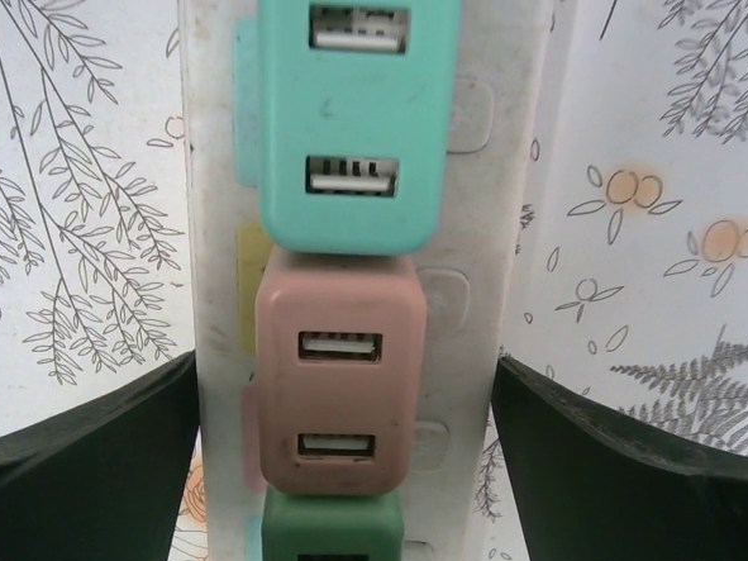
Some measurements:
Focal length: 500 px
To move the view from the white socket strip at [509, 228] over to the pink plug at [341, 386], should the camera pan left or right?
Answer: Left.
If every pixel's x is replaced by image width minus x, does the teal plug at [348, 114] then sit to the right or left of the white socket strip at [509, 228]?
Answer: Right.
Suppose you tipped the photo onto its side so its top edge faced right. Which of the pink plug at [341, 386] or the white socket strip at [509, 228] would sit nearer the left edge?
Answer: The pink plug.
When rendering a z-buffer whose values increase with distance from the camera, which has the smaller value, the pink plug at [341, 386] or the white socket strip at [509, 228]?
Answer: The pink plug.
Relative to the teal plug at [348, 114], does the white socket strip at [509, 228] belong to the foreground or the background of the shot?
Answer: The background.
